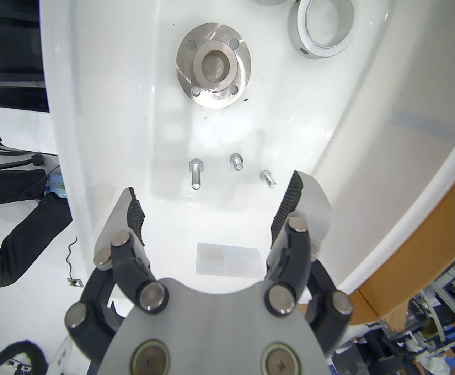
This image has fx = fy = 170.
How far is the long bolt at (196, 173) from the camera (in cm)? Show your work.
Real size ≈ 3.1 cm
Edge pixels: (196, 158), (196, 189)
Size in the image = 189 - 158 = 31 px
Depth = focal length * real size / size in the image = 170 * 3.1 / 31 = 17.0 cm
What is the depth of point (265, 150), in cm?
16.8
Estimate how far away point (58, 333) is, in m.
1.992
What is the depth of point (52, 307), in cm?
167.6
